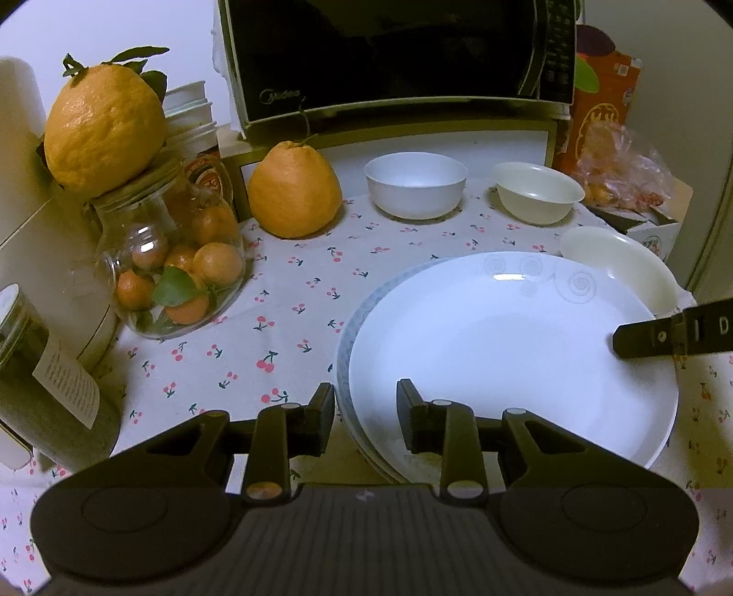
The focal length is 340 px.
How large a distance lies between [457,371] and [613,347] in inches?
3.70

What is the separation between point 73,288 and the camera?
0.174m

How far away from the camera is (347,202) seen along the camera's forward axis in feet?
1.278

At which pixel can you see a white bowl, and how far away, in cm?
(415, 190), 30.2 cm

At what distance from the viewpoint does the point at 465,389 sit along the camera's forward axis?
176 millimetres

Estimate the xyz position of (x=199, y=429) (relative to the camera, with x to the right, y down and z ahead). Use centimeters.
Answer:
(-4.5, 3.3, 8.2)

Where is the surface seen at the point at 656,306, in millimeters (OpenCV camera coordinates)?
(242, -4, 204)

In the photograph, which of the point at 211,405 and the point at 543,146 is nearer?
the point at 211,405

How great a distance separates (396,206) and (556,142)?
502mm

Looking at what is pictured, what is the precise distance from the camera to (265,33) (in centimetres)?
23.0

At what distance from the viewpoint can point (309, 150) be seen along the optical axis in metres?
0.298

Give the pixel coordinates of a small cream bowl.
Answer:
[536, 193]

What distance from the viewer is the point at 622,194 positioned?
494 mm

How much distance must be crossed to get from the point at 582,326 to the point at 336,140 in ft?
1.100

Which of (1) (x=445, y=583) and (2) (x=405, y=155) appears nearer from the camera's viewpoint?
(1) (x=445, y=583)

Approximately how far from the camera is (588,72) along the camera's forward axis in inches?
13.81

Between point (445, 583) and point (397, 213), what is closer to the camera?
point (445, 583)

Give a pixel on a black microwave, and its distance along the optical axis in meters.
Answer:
[399, 55], 0.278 meters

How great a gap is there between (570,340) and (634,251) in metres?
0.149

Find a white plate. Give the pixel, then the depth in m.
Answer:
(504, 339), 0.193 m

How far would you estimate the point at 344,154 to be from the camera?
15.22 inches
